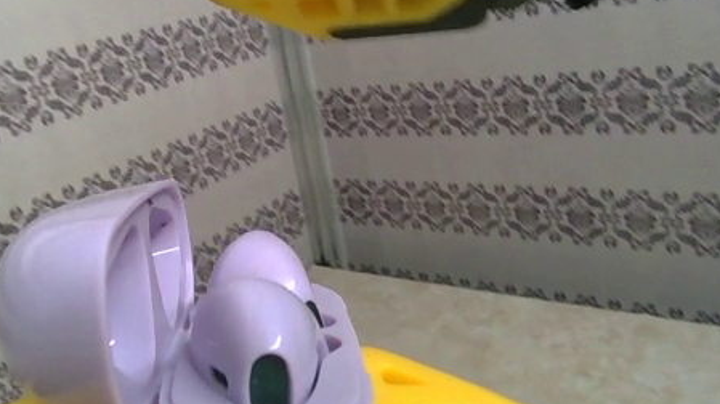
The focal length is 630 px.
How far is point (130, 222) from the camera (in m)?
0.069
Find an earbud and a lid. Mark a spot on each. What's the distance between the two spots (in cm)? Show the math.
Earbud: at (254, 339), depth: about 5.9 cm
Lid: at (93, 290), depth: about 5.8 cm
Gap in the image plane: about 1.5 cm
Depth gap = 5.9 - 5.8 = 0.1 cm
Distance = sqrt(gap in the image plane^2 + depth gap^2) = sqrt(1.5^2 + 0.1^2) = 1.5 cm
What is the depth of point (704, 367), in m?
0.539
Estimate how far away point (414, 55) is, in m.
0.775
